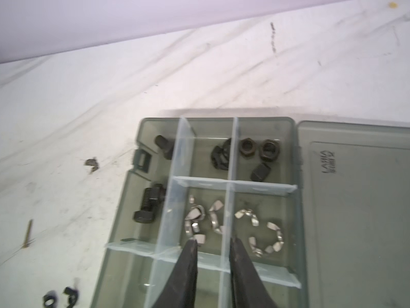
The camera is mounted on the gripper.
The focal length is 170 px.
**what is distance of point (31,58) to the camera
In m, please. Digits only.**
0.467

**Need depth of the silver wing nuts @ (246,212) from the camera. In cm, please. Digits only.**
21.1

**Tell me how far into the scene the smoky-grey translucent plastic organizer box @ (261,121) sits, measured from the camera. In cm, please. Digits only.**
20.0

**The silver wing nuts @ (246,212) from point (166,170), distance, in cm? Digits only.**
12.5

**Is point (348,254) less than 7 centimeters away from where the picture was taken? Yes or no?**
no

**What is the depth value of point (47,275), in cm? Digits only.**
25.3

